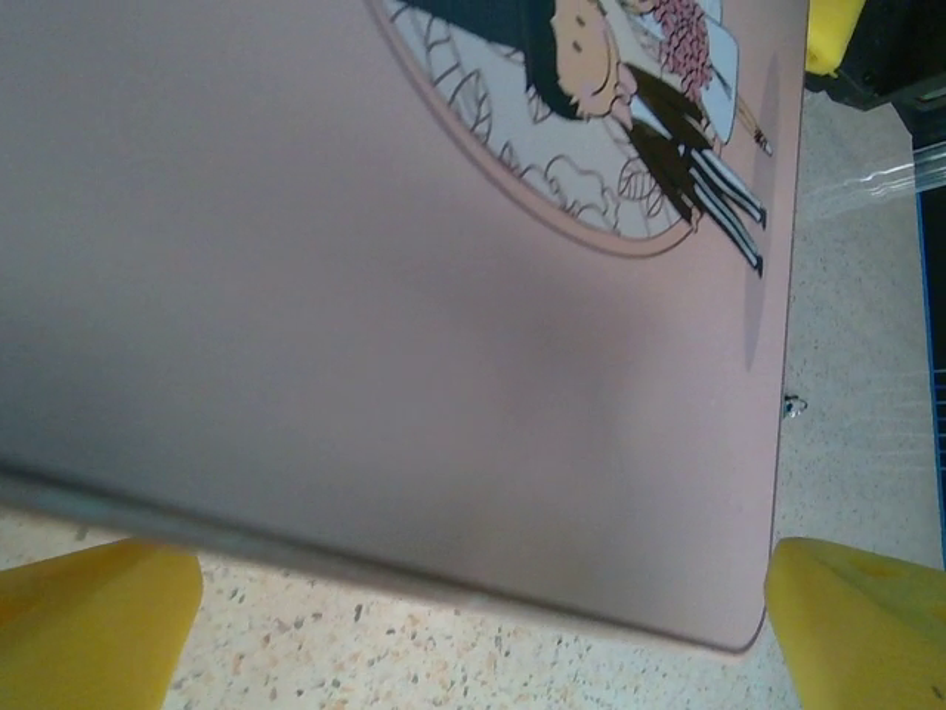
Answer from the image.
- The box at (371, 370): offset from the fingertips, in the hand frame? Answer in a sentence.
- Shift 0.014m to the left, 0.037m up and 0.002m back.
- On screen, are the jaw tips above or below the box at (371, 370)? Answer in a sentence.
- The jaw tips appear below the box at (371, 370) in the frame.
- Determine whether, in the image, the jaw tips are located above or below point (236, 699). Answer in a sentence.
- The jaw tips appear above point (236, 699) in the image.
